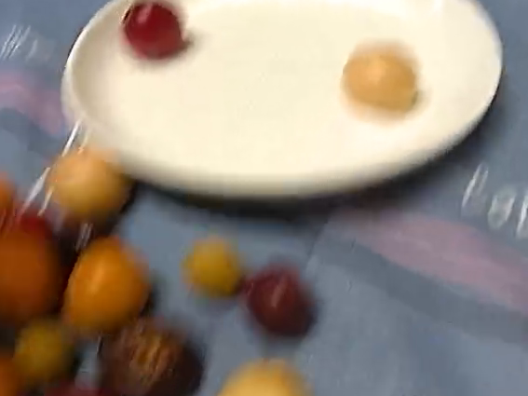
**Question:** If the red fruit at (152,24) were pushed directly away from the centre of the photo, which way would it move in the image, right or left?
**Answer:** Left.

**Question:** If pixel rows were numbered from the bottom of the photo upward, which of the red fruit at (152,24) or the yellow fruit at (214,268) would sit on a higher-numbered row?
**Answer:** The red fruit.

